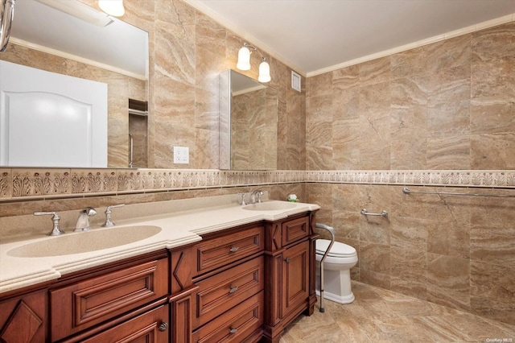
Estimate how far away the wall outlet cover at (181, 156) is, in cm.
165.2
